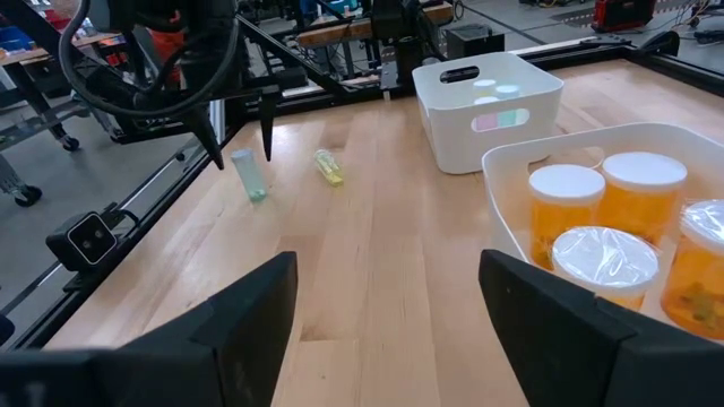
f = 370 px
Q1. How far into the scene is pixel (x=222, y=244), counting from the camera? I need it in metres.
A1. Roughly 0.391 m from the viewpoint.

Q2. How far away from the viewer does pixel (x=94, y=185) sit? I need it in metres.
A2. Its depth is about 2.852 m.

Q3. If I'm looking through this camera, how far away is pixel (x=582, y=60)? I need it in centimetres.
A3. About 65.2 cm.

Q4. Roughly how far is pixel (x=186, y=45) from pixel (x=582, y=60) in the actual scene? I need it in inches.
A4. Straight line: 25.5 in.

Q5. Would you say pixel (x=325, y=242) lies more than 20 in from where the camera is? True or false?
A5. False

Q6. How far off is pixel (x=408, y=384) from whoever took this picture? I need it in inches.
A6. About 8.7 in from the camera.

